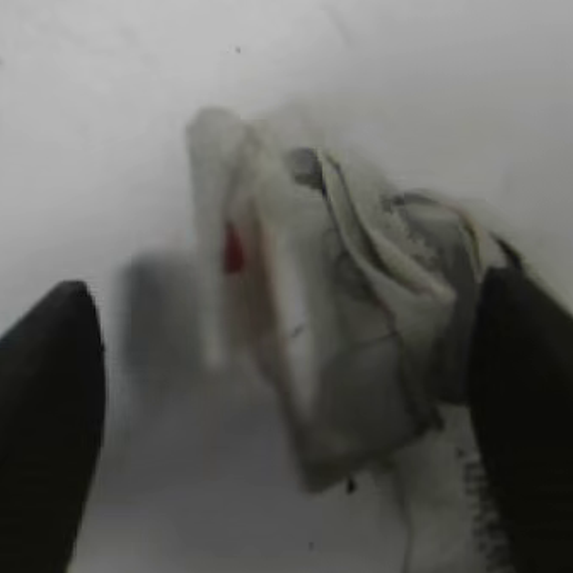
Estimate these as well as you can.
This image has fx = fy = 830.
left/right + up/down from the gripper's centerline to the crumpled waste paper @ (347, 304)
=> 8 millimetres to the right and 7 millimetres up.
